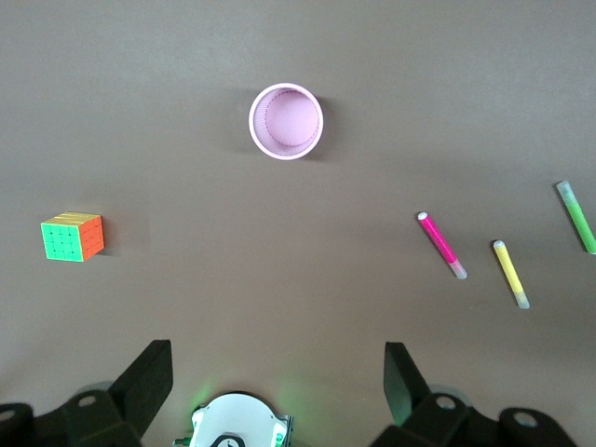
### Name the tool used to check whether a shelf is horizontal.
A spirit level

### How far off is the colour cube @ (74, 237) from whoever took this picture (inches)? Write numbers in words.
twenty-two inches

### If you stretched a string from the colour cube @ (74, 237) straight to pixel (567, 230), how long would it be (inches)? Write numbers in words.
thirty inches

### I'm wondering how far pixel (182, 37) is from pixel (355, 140). Report lengths in inches. Write numbers in words.
eleven inches

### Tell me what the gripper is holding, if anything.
Nothing

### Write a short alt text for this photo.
A puzzle cube, a pink cup and three colourful markers lie spread out on a plain grey-brown surface.

### What distance is the pink cup @ (285, 120) from the camera at (inches)? Write numbers in words.
twenty-one inches

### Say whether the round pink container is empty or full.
Empty

